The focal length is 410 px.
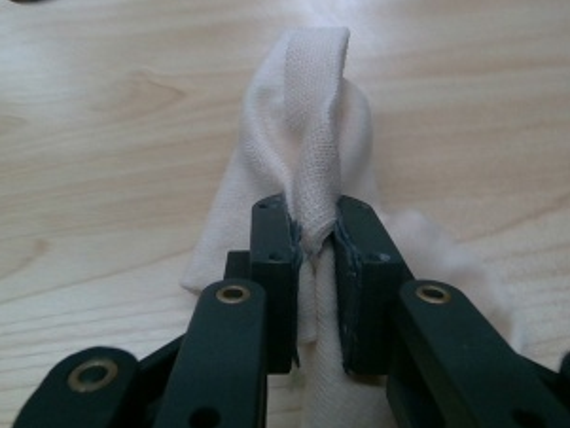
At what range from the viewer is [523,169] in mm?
135

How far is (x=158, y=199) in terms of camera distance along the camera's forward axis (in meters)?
0.143

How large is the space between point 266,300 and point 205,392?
20mm

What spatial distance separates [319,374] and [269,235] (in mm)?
30

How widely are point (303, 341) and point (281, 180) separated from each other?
4.0 cm

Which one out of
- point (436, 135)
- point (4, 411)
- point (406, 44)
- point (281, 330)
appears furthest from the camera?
point (406, 44)

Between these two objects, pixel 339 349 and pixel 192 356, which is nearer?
pixel 192 356

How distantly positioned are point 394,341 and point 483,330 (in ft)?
0.057

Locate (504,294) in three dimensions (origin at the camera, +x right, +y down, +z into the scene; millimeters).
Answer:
(59, 21, 111)

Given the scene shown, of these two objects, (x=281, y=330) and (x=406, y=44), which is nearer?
(x=281, y=330)

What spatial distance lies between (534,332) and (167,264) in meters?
0.108

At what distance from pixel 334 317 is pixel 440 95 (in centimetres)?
10.4

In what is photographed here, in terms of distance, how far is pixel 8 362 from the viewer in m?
0.121

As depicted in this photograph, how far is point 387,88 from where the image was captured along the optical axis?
0.157 m

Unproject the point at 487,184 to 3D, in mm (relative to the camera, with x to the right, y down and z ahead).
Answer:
(65, -10, 134)

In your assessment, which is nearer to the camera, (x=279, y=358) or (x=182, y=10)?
(x=279, y=358)

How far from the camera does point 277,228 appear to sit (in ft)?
0.280

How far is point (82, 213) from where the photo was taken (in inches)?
5.64

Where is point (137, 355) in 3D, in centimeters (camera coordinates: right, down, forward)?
(-4.2, 4.0, 11.7)

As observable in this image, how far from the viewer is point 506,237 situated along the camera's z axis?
0.125 metres

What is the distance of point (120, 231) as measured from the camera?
0.454 feet

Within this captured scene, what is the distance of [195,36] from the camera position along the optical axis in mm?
180

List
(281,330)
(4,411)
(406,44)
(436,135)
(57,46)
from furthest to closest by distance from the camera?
(57,46) → (406,44) → (436,135) → (4,411) → (281,330)
